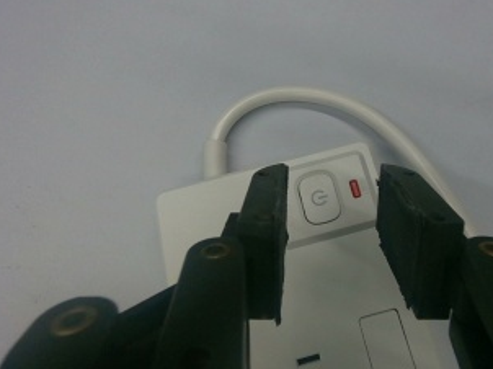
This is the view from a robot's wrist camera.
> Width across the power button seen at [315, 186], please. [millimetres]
12 mm
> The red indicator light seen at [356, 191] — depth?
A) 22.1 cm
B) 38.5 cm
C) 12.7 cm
C
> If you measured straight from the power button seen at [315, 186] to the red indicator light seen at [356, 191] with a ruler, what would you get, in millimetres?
15 mm
